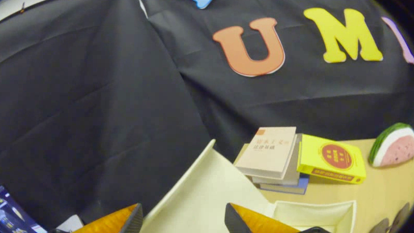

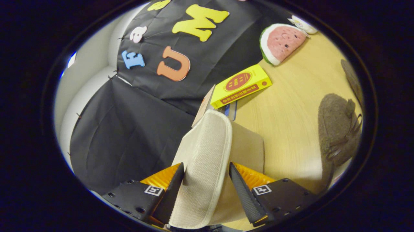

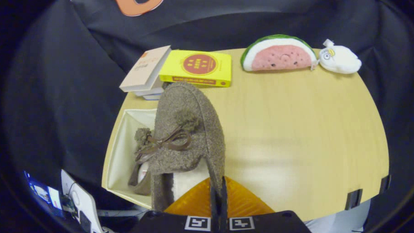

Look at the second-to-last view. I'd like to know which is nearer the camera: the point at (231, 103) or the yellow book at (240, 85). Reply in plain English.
When the point at (231, 103) and the yellow book at (240, 85) are compared by distance to the camera, the closer is the yellow book at (240, 85).

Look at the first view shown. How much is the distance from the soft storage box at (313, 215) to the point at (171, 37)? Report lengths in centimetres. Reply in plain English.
The straight-line distance between the soft storage box at (313, 215) and the point at (171, 37) is 114.7 centimetres.

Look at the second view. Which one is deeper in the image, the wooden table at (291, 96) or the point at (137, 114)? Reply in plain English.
Of the point at (137, 114) and the wooden table at (291, 96), the one farther from the camera is the point at (137, 114).

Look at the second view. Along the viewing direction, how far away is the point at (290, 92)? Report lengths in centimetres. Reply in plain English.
The point at (290, 92) sits 21.1 centimetres from the camera.

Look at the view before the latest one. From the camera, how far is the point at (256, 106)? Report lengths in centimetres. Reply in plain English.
From where the picture was taken, the point at (256, 106) is about 32.5 centimetres away.

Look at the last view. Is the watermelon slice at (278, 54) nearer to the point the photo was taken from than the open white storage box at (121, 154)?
Nope

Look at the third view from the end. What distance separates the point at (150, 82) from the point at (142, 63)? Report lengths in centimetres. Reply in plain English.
From the point at (150, 82) to the point at (142, 63) it is 14.0 centimetres.

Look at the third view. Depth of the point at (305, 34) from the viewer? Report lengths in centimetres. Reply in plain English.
The point at (305, 34) appears at a camera distance of 54.9 centimetres.

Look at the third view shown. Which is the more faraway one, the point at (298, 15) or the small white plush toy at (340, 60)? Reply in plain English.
Given the point at (298, 15) and the small white plush toy at (340, 60), the farther one from the lens is the point at (298, 15).

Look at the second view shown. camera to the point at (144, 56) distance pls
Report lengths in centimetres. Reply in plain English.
Along the camera's viewing axis, the point at (144, 56) is 72.8 centimetres out.

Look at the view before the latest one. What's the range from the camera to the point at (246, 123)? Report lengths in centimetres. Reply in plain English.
The picture puts the point at (246, 123) at a depth of 33.1 centimetres.

